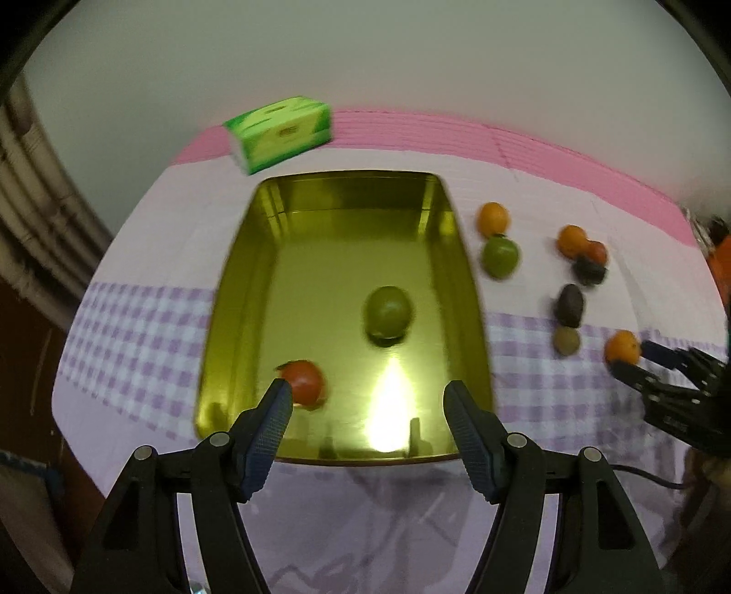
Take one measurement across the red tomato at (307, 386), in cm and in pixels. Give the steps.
Physical size ≈ 3.1 cm
Edge pixels: (293, 361), (316, 403)
Apparent size = sqrt((316 - 293)^2 + (403 - 361)^2) = 48 px
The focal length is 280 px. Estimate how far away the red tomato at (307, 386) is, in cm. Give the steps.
Distance from the camera = focal length * physical size / apparent size = 280 * 3.1 / 48 = 18.1 cm
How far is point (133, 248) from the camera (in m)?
0.266
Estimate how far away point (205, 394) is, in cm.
14.5
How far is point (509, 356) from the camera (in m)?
0.200
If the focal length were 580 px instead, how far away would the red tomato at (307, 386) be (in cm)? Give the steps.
Distance from the camera = focal length * physical size / apparent size = 580 * 3.1 / 48 = 37.5 cm
